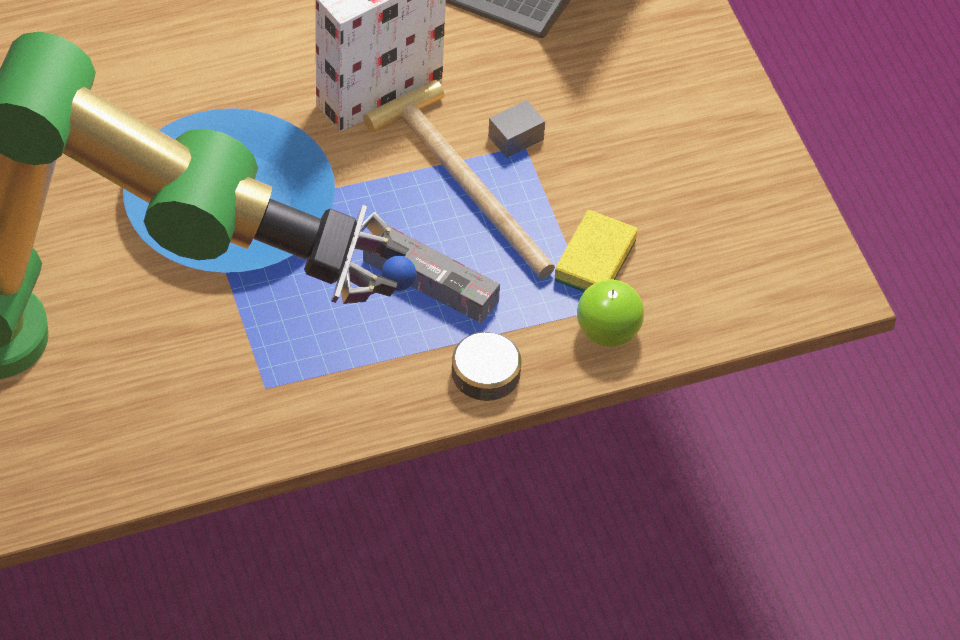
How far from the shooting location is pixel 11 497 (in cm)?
371.6

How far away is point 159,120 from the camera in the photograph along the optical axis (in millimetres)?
4076

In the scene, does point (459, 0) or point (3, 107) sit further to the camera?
point (459, 0)

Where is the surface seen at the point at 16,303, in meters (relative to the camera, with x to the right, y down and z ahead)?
(-0.555, -0.020, 3.742)

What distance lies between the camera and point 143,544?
4597 mm

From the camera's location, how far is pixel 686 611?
456.2 cm

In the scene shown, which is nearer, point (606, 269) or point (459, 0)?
point (606, 269)

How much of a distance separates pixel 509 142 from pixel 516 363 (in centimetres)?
35.7

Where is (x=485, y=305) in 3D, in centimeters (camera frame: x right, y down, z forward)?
(0.7, -1.8, 387.5)

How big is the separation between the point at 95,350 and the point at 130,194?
0.23 m

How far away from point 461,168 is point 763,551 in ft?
3.06

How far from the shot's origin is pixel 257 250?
394.1 centimetres

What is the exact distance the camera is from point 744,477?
470.8 centimetres

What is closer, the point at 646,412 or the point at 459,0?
the point at 459,0

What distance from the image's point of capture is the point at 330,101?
13.293ft

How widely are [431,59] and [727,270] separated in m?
0.48

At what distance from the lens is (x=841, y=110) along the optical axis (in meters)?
5.16
